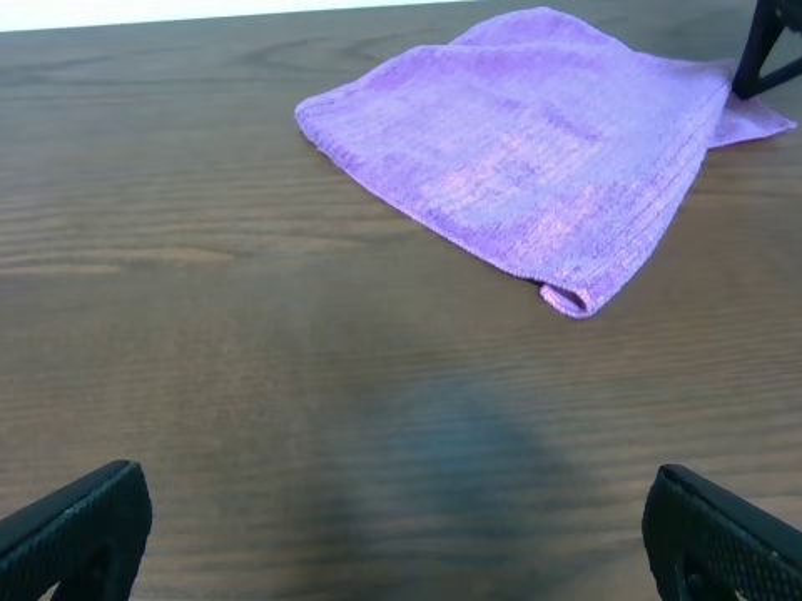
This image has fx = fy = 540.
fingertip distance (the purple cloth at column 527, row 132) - 13.6 inches.
